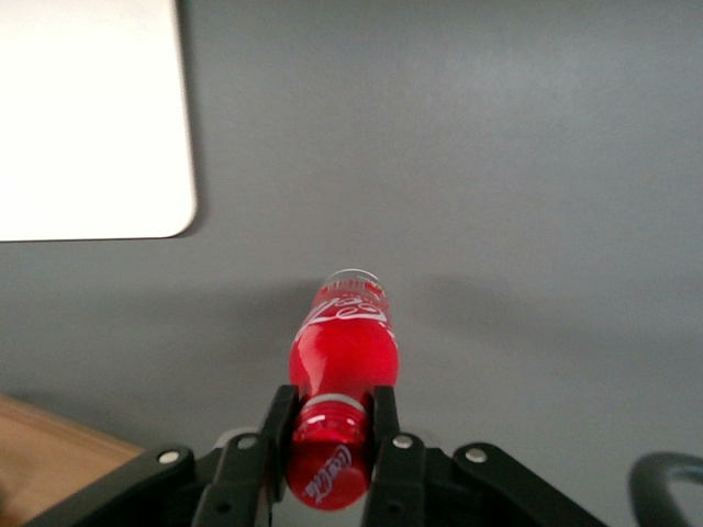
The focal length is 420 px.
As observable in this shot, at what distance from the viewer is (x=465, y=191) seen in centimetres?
40.3

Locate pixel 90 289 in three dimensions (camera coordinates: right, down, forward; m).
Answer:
(-0.280, 0.027, 0.442)

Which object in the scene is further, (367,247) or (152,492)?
(367,247)

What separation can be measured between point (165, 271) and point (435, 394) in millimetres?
308

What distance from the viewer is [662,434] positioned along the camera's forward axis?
43.4cm

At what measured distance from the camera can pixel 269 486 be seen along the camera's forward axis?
0.106m

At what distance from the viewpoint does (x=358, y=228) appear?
415 mm

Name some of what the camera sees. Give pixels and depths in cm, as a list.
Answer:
- bottle (342, 349): 16.3 cm

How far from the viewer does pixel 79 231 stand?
42.9 cm

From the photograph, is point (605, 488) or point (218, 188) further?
point (605, 488)

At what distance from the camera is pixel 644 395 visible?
0.427 meters

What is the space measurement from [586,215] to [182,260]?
39.8 centimetres

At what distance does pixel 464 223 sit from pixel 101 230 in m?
0.364

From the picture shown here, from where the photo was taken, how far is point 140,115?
40.4cm

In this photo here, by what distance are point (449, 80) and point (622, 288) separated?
0.260 metres

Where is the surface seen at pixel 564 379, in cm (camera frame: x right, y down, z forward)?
(21.3, 11.8, 43.2)

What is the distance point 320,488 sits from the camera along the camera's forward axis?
0.120 metres

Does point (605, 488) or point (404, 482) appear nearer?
point (404, 482)
